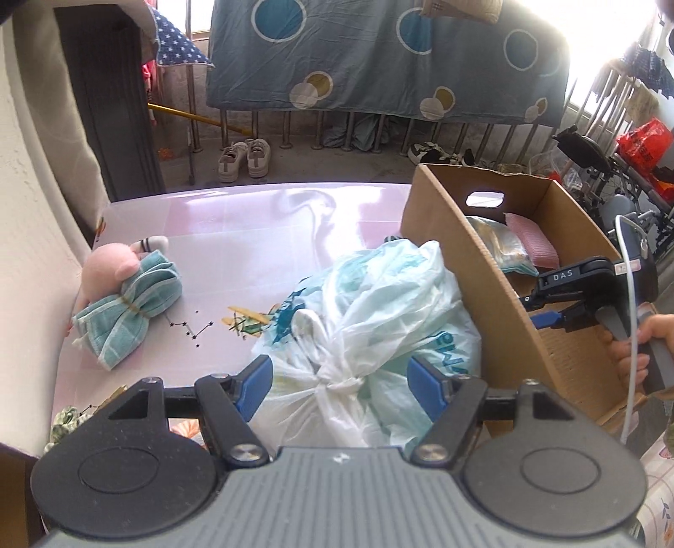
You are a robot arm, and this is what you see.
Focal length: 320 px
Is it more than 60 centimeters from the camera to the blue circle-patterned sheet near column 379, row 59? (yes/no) yes
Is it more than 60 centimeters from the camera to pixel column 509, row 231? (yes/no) no
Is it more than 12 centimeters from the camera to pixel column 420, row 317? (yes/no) yes
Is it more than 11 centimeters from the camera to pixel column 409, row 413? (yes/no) yes
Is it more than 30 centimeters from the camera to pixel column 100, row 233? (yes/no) yes
